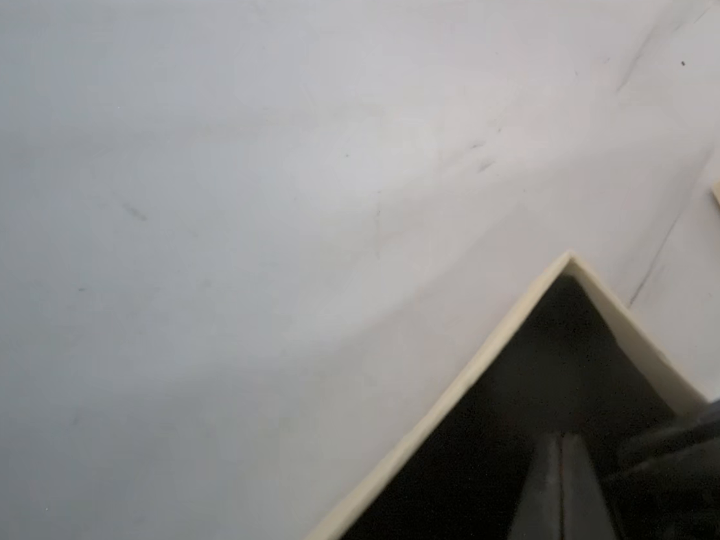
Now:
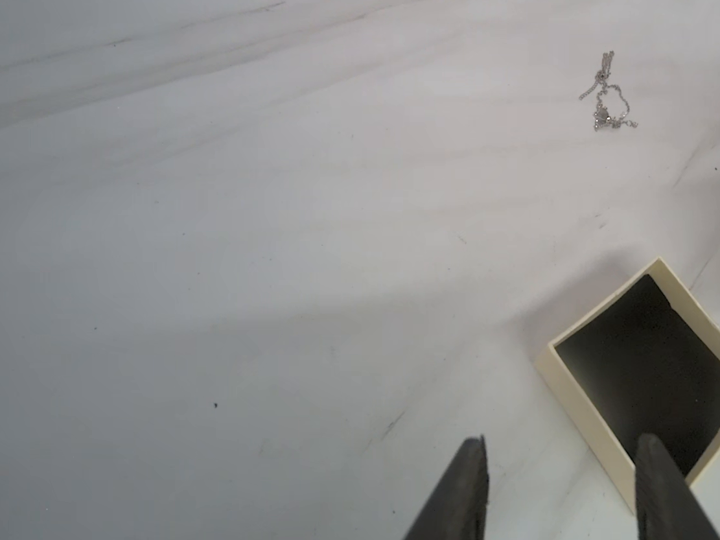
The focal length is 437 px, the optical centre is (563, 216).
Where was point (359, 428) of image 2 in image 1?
out of view
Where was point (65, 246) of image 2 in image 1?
out of view
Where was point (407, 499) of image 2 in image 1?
out of view
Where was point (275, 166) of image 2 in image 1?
out of view
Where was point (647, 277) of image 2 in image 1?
[569, 282]
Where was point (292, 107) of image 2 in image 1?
out of view
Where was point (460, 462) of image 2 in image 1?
on the gripper
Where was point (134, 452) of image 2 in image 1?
out of view
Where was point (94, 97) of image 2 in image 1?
out of view
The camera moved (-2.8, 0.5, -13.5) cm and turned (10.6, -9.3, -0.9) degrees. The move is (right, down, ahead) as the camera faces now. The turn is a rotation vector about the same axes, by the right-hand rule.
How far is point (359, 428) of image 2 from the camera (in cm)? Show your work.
Same point in image 1: out of view, so can't triangulate
Depth ≈ 19.6 cm
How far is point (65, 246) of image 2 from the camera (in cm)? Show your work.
Same point in image 1: out of view, so can't triangulate
Depth ≈ 20.6 cm
